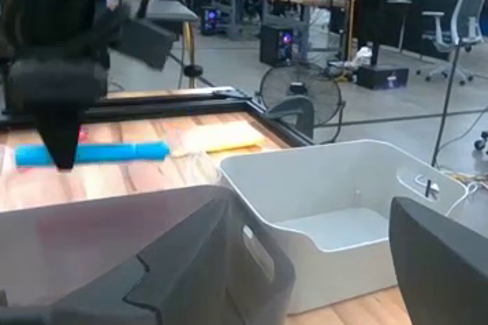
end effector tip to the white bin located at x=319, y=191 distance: 37 centimeters
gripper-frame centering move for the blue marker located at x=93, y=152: Left by 17 centimeters; down by 9 centimeters
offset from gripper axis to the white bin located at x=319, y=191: Right by 4 centimeters; down by 16 centimeters
